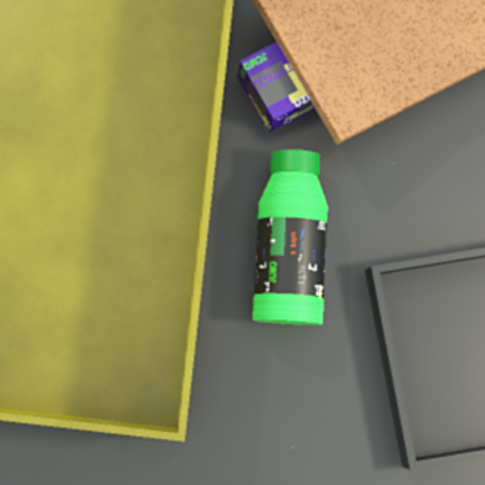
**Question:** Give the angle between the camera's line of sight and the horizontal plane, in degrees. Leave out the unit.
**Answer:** 82

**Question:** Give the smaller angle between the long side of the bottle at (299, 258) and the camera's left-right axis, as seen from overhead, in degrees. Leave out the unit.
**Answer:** 87

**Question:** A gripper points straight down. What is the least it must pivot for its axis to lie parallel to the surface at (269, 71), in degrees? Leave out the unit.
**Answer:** 90

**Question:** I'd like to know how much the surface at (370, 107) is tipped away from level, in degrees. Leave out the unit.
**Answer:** 11

